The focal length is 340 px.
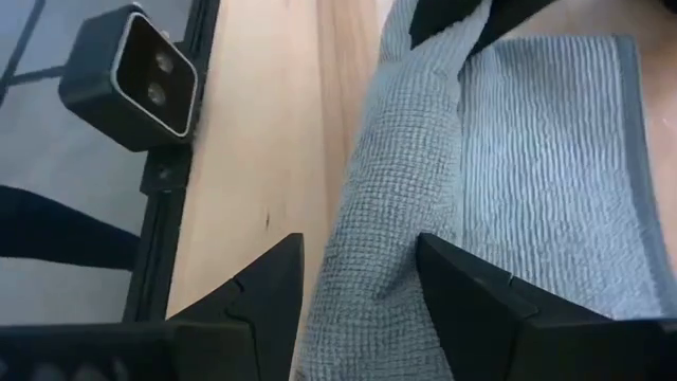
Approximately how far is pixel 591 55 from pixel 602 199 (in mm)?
67

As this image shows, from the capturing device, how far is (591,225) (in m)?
0.127

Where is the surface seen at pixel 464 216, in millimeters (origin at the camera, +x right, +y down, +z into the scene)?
(50, 10, 136)

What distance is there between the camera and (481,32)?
137 mm

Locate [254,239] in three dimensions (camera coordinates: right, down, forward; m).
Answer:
(-0.038, 0.022, 0.155)

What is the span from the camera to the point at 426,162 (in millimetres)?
120

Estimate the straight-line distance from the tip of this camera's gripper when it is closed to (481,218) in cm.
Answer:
5.3

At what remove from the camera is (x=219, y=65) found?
0.204m

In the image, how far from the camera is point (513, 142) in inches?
5.74

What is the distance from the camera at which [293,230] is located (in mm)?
153

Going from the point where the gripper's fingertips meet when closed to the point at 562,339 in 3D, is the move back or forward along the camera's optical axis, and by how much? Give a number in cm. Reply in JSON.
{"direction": "back", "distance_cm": 5.9}

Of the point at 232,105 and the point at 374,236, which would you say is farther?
the point at 232,105

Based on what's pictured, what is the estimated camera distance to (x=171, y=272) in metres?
0.156

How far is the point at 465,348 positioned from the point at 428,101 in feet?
0.281

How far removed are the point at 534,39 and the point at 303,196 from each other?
0.132 metres

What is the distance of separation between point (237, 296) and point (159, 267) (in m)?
0.115

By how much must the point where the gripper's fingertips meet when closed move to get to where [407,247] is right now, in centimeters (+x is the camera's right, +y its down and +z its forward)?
(1.2, -0.1, 0.2)

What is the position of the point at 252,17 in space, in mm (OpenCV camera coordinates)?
(-55, -110, 215)

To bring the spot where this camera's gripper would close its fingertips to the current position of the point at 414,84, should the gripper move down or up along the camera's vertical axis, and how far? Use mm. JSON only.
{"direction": "up", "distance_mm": 59}

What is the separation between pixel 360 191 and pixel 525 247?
0.067 meters

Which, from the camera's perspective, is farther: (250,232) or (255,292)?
(250,232)

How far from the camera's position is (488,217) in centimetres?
13.5

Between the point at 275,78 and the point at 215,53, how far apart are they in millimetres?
49

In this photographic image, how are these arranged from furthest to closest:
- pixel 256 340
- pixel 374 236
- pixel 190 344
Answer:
pixel 374 236 → pixel 256 340 → pixel 190 344

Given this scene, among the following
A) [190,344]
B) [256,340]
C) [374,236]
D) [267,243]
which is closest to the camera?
[190,344]

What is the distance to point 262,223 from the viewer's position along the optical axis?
157 mm

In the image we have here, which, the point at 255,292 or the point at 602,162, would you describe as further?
the point at 602,162
